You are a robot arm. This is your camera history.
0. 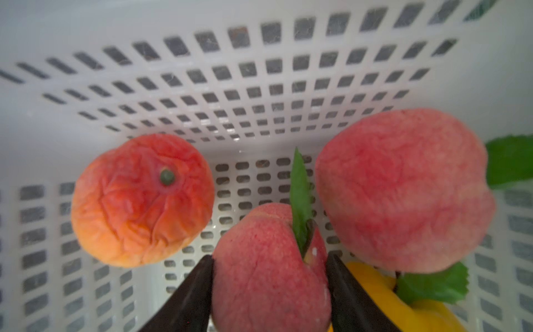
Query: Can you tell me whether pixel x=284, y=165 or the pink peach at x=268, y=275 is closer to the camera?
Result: pink peach at x=268, y=275
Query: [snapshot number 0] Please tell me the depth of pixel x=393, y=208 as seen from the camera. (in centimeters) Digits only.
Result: 7.0
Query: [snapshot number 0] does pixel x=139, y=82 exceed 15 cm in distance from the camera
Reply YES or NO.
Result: NO
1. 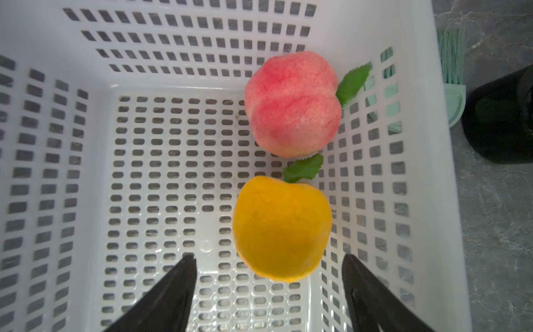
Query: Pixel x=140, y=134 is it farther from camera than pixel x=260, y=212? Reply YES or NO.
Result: YES
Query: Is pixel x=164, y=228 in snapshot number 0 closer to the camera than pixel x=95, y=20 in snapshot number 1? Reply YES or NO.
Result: YES
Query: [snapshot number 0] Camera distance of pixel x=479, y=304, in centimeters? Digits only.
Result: 9.4
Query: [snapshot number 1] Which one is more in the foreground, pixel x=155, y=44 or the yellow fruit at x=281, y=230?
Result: yellow fruit at x=281, y=230
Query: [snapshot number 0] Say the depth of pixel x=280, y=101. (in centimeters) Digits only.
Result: 9.2
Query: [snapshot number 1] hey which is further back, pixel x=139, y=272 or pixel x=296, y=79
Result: pixel x=139, y=272
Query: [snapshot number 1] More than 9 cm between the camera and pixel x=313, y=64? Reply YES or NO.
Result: YES
